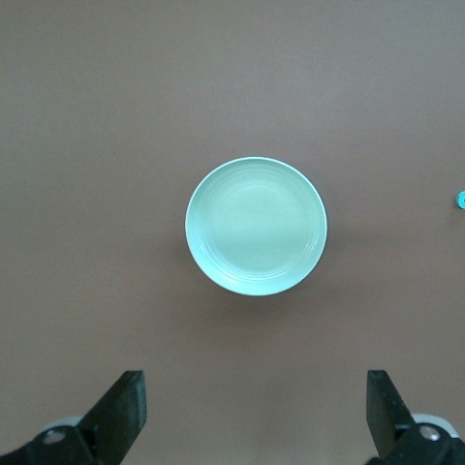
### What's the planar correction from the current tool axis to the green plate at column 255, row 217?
Move the gripper 1.1 in left and 2.2 in up.

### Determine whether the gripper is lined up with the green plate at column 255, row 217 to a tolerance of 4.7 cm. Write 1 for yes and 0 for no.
0

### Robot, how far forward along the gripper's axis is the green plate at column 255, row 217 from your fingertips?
Around 15.1 in forward.

